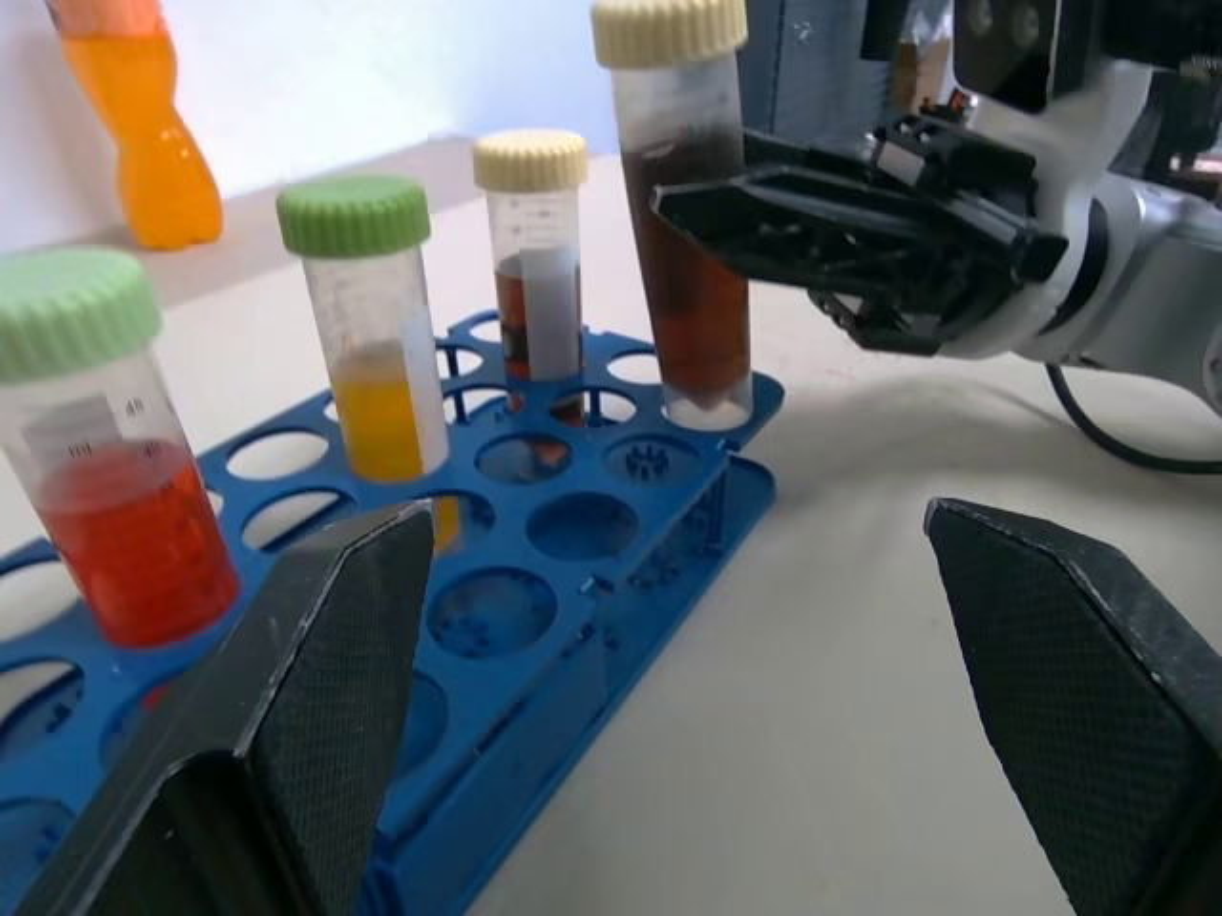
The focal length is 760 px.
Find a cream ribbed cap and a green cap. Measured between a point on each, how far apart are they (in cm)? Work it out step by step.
Cream ribbed cap: at (669, 33), depth ~ 17.9 cm
Green cap: at (356, 220), depth ~ 17.2 cm
Gap across the image ~ 8.6 cm
Depth gap = 17.9 - 17.2 = 0.7 cm
Straight-line distance = sqrt(gap across the image**2 + depth gap**2) = sqrt(8.6**2 + 0.7**2) = 8.6 cm
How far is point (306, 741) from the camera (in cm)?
6.3
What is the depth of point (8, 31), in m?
0.495
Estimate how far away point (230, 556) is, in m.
0.189
